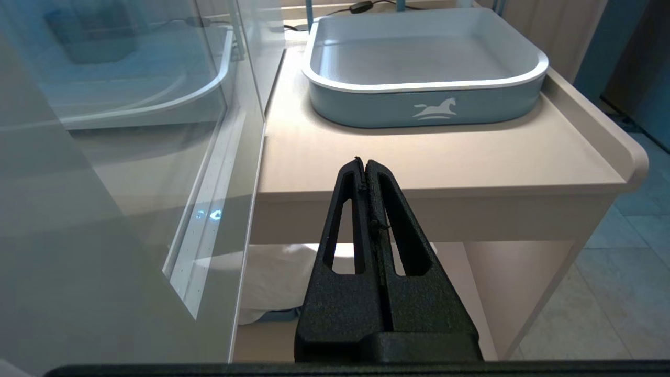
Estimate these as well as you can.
Please tell me the depth of the point at column 619, row 232 as seen from the camera. Measure in centimetres. Format: JSON
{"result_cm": 136.2}
What's the length of the vector from the point at column 291, row 277 to the point at column 258, row 310, in centimetres? Format: JSON
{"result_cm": 14.4}
So how far away from us is the point at column 258, row 310 in this picture, in centimetres? Format: JSON
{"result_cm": 74.4}
From the camera's point of view, which is nearer: the point at column 481, row 234 or the point at column 609, row 334? Format: JSON
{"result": "point at column 481, row 234"}
